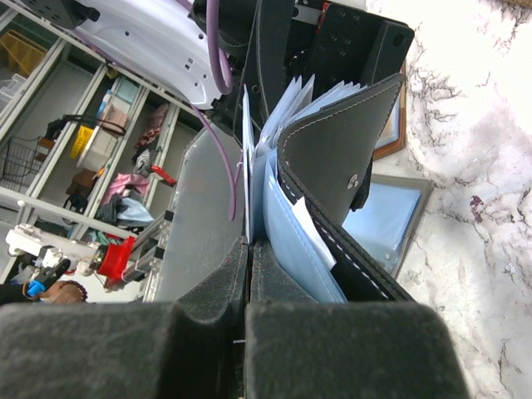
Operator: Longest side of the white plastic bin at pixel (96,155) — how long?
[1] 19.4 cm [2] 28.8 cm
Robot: [2]
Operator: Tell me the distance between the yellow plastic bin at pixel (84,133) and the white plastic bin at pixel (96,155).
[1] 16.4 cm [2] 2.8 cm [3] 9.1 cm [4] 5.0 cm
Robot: [1]
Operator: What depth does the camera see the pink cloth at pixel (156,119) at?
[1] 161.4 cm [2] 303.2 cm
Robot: [2]
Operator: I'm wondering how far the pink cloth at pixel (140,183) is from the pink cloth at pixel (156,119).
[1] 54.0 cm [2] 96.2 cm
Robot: [2]
